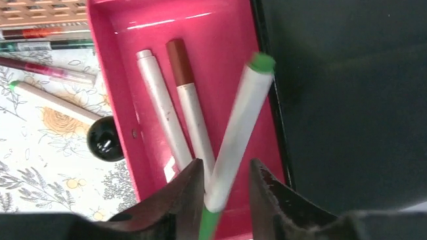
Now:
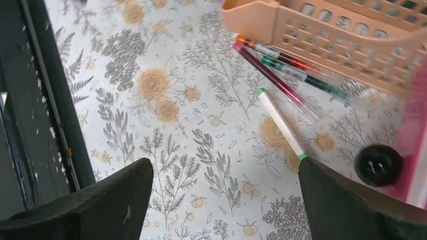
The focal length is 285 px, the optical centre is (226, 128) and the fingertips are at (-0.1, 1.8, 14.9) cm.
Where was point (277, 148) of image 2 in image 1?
[73, 131]
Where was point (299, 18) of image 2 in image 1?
out of view
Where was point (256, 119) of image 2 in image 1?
[33, 116]
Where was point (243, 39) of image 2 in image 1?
out of view
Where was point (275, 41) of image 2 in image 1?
out of view
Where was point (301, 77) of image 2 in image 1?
[46, 48]
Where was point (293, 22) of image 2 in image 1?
out of view
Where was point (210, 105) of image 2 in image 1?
out of view
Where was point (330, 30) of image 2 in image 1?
out of view
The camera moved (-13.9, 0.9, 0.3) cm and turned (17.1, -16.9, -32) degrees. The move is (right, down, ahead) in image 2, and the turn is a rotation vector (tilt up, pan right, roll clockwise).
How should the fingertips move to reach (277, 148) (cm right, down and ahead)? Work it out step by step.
Same point in image 1: (73, 131)
Lens distortion: small
Without the rotation = (73, 131) rotated by (-17.1, 16.9, 32) degrees = (162, 156)
Shift in x = 162 - 277 = -115 px
Pixels from centre = 162 - 226 = -64 px
Depth = (focal length × move right - pixels from centre × move ahead) / shift = (285 × (-13.9) - (-64) × 0.3) / (-115) = (-3961.5 - (-19.2)) / (-115) = -3942.3 / (-115) = 34.3 cm
Right of the camera = (x - centre x) × depth / focal length = (277 - 226) × 34.3 / 285 = 6.1 cm
Down from the camera = (y - centre y) × depth / focal length = (148 - 128) × 34.3 / 285 = 2.4 cm
Offset = (right, down, depth) - fingertips = (6.1, 2.4, 34.3) - (-0.1, 1.8, 14.9) = (6.2, 0.6, 19.4) cm
Between the fingers? no
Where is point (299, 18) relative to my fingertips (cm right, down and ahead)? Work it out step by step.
Same point in image 1: out of view, so can't triangulate
Depth ≈ 27.7 cm
Right of the camera = (x - centre x) × depth / focal length = (299 - 226) × 27.7 / 285 = 7.1 cm
Down from the camera = (y - centre y) × depth / focal length = (18 - 128) × 27.7 / 285 = -10.7 cm
Offset = (right, down, depth) - fingertips = (7.1, -10.7, 27.7) - (-0.1, 1.8, 14.9) = (7.2, -12.5, 12.8) cm
Between the fingers? no
